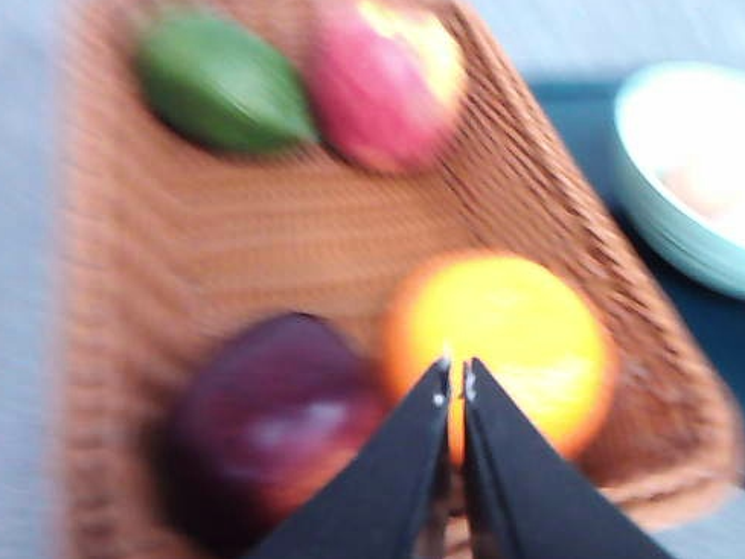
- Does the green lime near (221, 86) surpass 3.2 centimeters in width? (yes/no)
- Yes
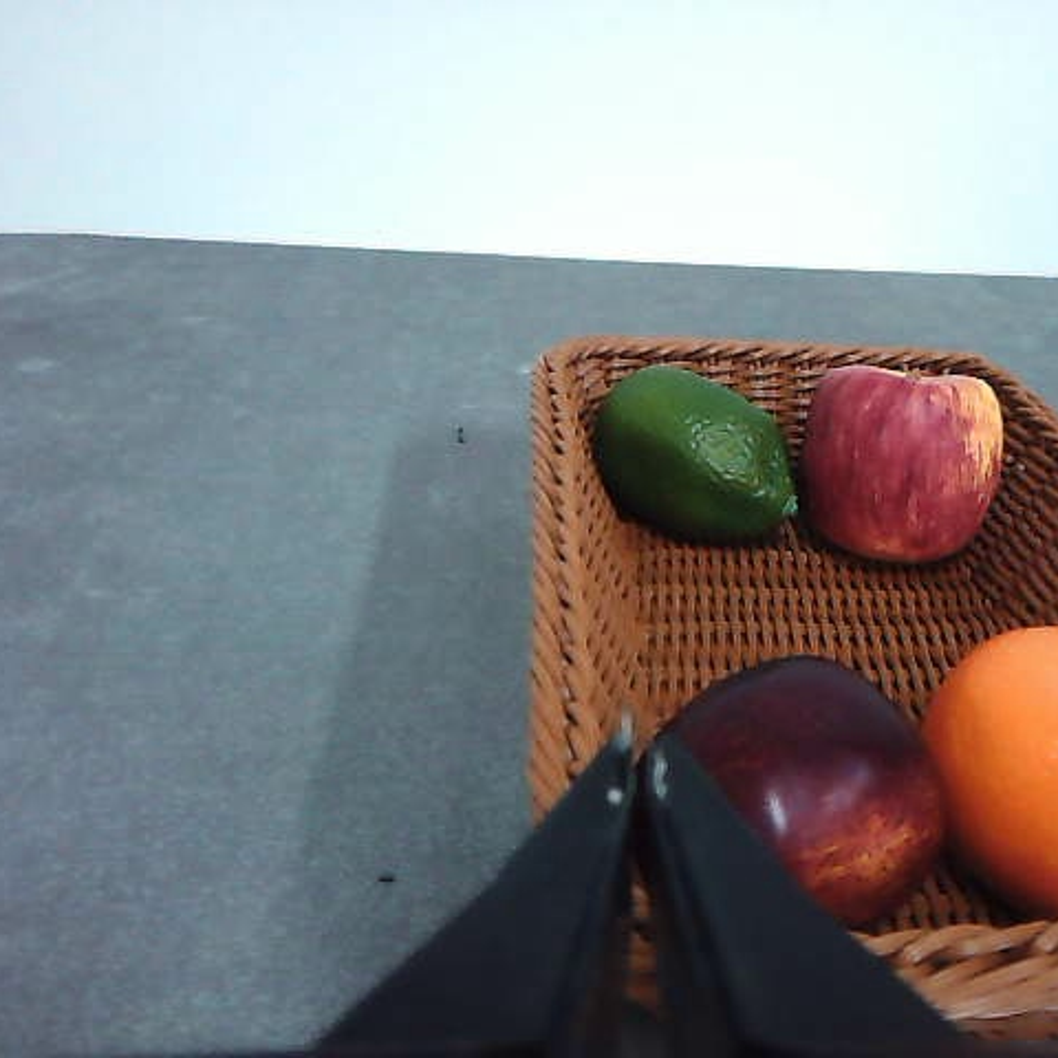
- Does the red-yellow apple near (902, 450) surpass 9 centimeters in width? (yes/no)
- No
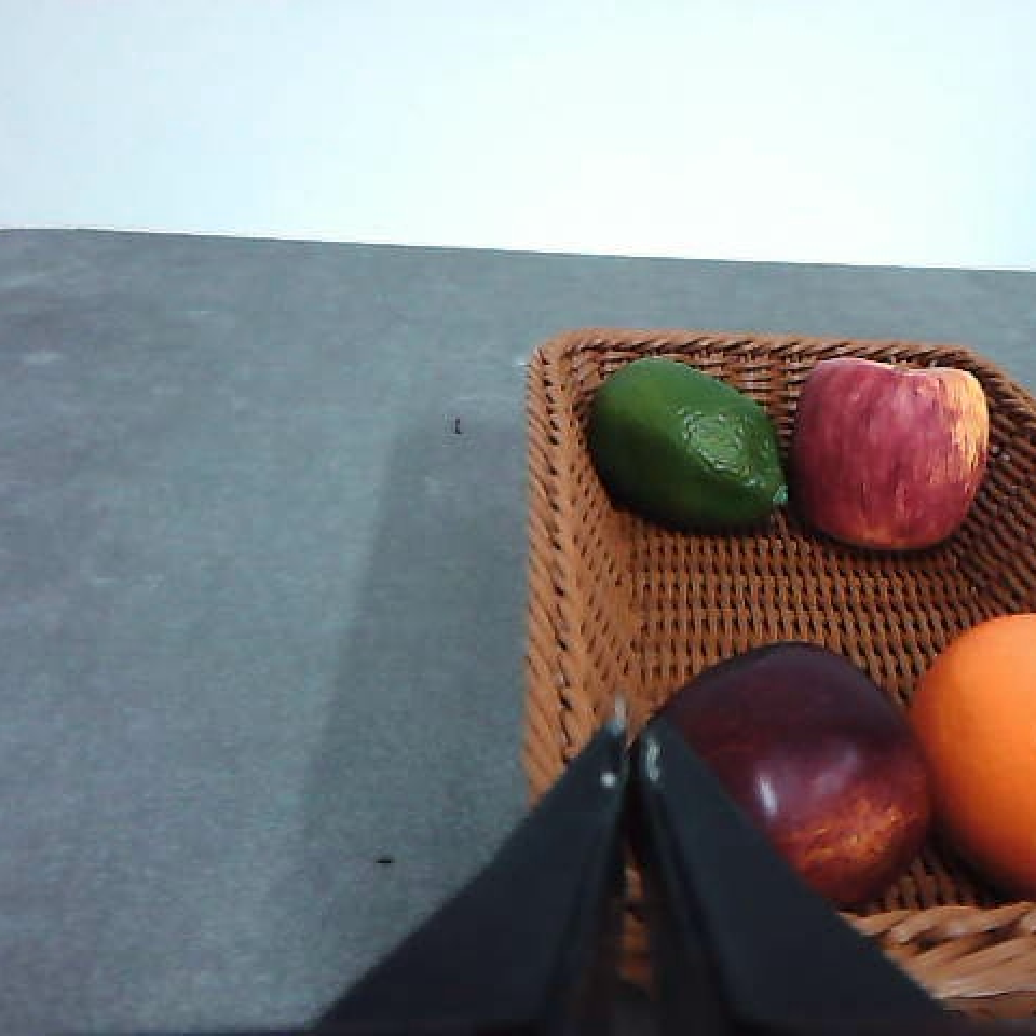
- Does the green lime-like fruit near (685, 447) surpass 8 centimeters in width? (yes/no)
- No
